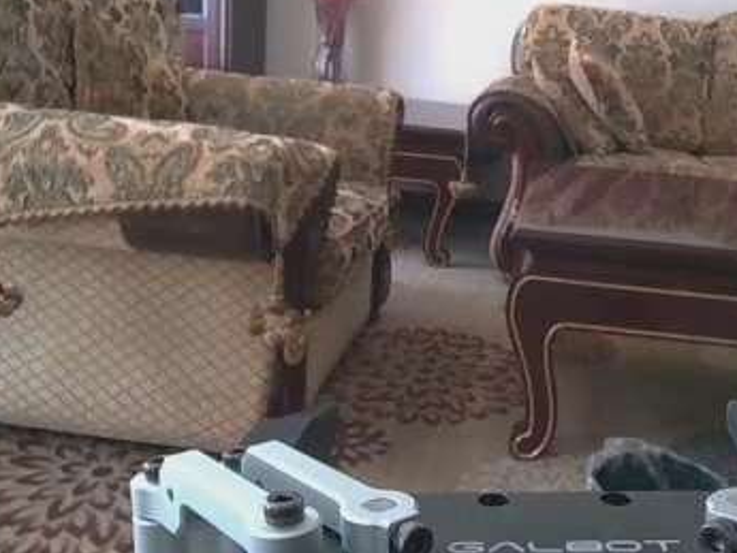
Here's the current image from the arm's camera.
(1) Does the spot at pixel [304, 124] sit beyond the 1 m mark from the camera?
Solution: Yes
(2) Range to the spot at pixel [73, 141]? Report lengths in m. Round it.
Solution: Looks like 1.47 m.
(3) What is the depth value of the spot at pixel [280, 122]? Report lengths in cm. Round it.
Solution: The depth is 231 cm.
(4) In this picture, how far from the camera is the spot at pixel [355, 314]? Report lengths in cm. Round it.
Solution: 225 cm, roughly.
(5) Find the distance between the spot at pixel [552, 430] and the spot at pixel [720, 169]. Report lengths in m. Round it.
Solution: About 1.49 m.
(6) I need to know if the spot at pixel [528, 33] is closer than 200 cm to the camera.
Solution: No
